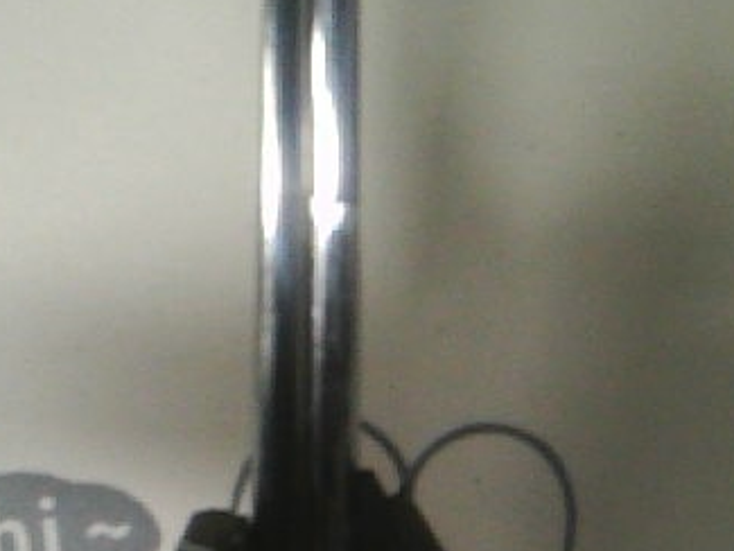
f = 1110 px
Distance of the spot at (671, 285) from the lens? (Unit: cm)
Answer: ~15 cm
For this image, determine the depth of the spot at (694, 326). (Unit: cm)
Answer: ~15 cm
Judging from the image, how far is the spot at (256, 73) from the spot at (694, 326)? (Unit: cm)
Answer: ~7 cm
Is the spot at (256, 545) more remote from the camera than the spot at (360, 98)? Reply YES or NO.
Answer: NO
how far the spot at (66, 53) from the spot at (671, 285)
(Unit: cm)
Answer: ~9 cm
